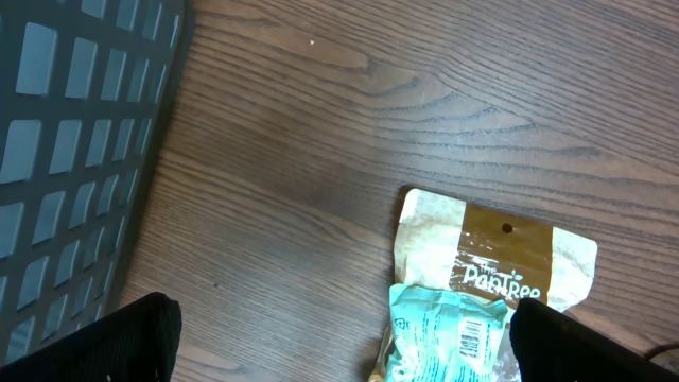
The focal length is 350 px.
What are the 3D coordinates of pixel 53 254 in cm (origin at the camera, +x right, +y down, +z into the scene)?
(-14.7, 3.2, 17.4)

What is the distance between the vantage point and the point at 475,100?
0.255 meters

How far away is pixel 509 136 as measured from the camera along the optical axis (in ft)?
0.846

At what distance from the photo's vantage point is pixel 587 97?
9.82 inches

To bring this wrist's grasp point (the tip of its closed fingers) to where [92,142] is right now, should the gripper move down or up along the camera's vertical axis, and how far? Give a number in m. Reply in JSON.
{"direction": "up", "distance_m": 0.059}

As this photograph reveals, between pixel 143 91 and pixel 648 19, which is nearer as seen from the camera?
pixel 143 91

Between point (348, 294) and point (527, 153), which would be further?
point (348, 294)

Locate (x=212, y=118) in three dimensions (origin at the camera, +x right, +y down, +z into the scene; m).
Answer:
(-0.101, -0.058, 0.270)

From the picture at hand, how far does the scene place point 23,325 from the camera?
17.1cm

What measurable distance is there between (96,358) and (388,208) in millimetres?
224

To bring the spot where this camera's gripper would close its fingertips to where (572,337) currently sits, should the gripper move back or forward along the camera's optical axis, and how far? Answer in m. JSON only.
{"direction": "back", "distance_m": 0.024}

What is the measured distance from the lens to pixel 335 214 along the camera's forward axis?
0.910 feet

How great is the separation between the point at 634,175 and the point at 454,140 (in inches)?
5.43

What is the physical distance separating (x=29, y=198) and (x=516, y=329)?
0.190 metres

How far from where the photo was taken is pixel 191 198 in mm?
283

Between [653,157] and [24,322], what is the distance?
409mm

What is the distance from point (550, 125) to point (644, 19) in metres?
0.092

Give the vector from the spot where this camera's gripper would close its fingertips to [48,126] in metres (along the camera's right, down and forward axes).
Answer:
(-0.120, -0.061, 0.045)

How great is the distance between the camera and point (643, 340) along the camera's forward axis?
0.914 ft

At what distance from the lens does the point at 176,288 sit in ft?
0.980

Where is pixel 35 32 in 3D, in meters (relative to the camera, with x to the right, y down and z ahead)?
(-0.107, -0.056, 0.119)

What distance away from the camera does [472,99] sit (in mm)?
255

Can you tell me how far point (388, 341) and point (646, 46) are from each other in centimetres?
28.8

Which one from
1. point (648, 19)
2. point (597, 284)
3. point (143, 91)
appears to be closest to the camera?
point (143, 91)

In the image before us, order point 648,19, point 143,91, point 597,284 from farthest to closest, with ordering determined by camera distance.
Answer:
point 597,284, point 648,19, point 143,91

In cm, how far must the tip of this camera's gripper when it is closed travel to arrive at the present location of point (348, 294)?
20.0

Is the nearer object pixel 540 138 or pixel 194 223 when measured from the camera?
pixel 540 138
